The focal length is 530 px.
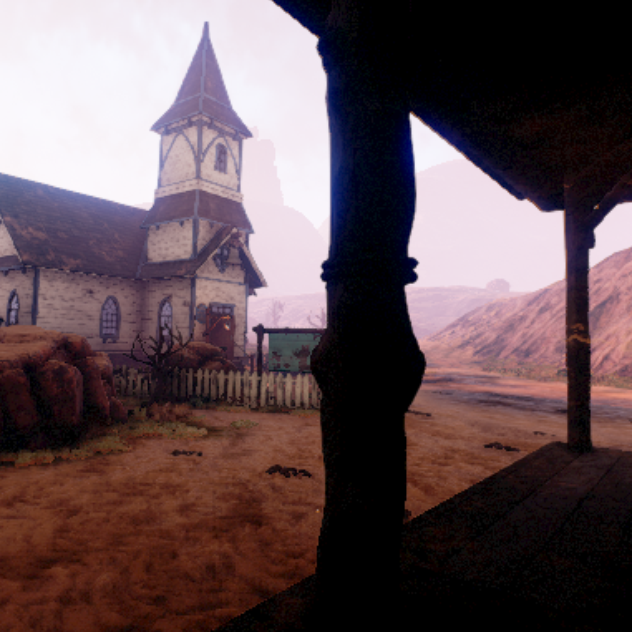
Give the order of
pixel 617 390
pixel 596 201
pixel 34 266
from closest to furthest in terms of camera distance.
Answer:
pixel 596 201 < pixel 34 266 < pixel 617 390

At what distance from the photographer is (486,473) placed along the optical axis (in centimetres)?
840

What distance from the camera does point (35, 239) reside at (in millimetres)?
24082

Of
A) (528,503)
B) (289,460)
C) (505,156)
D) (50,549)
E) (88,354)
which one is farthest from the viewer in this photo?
(88,354)

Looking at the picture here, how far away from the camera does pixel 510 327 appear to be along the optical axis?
196 feet

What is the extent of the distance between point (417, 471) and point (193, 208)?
21055 mm

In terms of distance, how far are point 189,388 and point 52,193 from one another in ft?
63.1

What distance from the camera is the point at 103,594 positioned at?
387 centimetres

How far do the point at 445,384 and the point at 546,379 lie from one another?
341 inches

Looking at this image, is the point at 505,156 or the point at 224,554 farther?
the point at 224,554

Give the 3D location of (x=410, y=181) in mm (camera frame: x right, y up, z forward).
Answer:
(308, 452, 1800)

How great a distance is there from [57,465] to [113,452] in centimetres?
105

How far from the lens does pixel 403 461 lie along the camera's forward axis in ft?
5.89

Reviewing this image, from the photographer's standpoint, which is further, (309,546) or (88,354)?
(88,354)

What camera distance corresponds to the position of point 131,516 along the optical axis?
5569mm

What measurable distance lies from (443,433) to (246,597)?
340 inches

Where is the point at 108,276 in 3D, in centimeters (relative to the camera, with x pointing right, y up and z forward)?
(-1051, 203, 2582)

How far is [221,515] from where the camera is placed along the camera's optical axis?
5813mm

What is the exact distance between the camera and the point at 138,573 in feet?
13.9

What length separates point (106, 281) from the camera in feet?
86.2

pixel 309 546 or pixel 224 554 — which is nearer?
pixel 224 554

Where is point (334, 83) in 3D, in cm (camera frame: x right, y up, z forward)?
(6, 80, 181)

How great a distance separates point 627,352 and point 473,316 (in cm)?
3515
